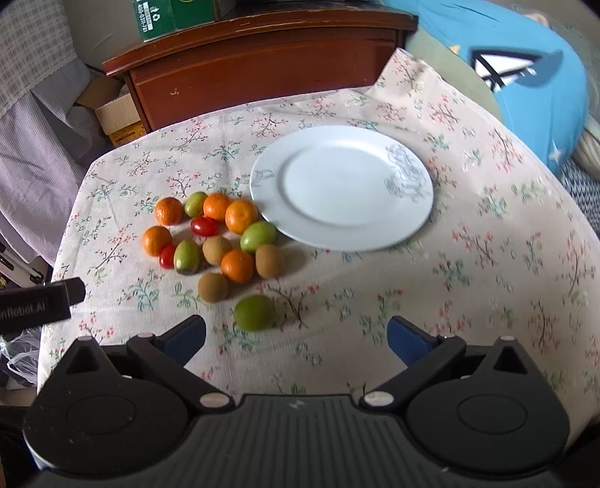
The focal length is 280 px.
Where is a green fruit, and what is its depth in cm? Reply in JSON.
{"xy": [255, 314], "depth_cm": 20.4}
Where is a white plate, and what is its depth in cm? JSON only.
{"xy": [334, 187], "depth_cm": 30.0}
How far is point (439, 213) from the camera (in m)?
0.27
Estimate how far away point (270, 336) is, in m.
0.21
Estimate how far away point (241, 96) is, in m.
0.39
